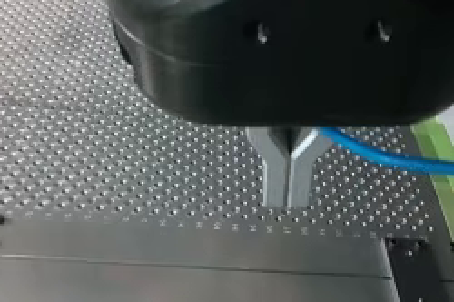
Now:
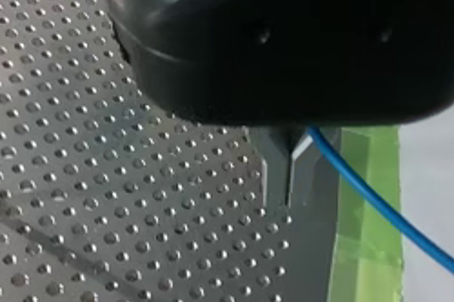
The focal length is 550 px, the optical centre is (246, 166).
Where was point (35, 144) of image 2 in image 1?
out of view
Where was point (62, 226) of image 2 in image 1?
out of view
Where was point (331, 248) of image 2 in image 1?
out of view
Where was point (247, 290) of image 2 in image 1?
out of view
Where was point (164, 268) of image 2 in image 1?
out of view
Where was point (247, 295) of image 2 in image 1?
out of view
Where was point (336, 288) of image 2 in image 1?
out of view
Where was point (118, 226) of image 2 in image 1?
out of view
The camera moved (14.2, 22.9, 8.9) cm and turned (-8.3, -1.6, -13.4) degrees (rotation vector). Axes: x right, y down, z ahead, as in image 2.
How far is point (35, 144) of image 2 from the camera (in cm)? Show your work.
Match in image 1: out of view, so can't triangulate
Depth by eye ≈ 36.6 cm
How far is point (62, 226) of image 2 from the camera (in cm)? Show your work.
Match in image 1: out of view, so can't triangulate
Depth by eye ≈ 34.0 cm
